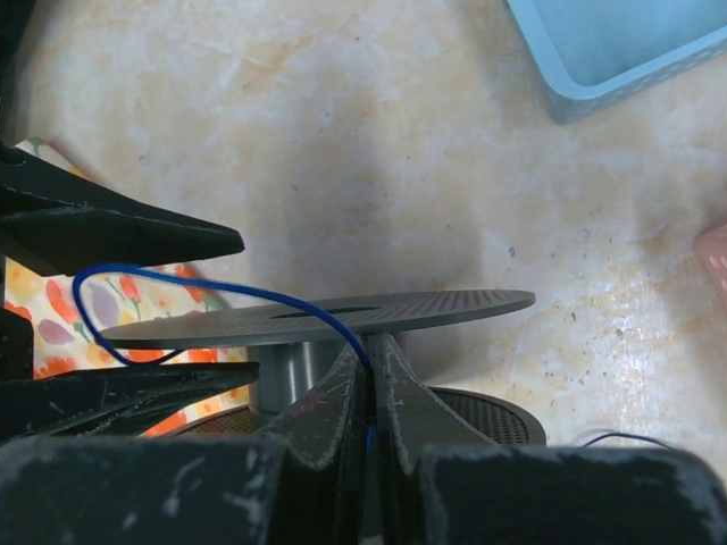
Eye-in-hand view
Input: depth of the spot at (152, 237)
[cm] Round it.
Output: Estimated at 18 centimetres.
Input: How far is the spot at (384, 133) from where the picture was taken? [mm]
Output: Around 337 millimetres.
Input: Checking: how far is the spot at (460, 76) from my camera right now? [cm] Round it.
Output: Its depth is about 32 centimetres.
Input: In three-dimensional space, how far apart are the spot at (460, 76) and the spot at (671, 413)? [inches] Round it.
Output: About 10 inches.
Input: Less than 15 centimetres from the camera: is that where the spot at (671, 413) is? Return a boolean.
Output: False
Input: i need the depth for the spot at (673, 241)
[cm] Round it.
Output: Roughly 29 centimetres from the viewpoint.
